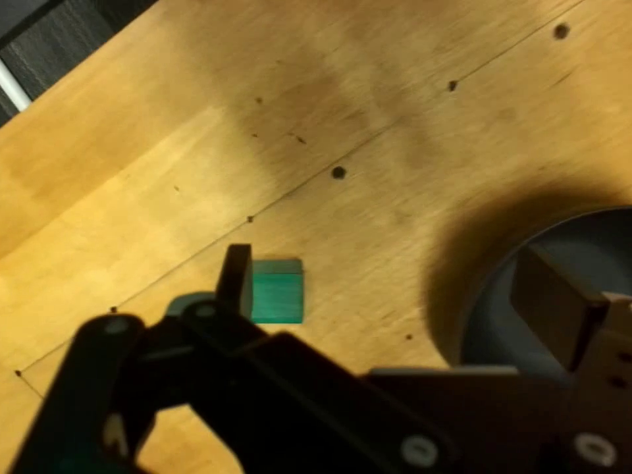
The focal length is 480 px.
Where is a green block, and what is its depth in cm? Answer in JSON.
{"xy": [277, 274], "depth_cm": 34.8}
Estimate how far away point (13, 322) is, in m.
0.39
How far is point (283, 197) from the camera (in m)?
0.35
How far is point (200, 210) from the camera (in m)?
0.35
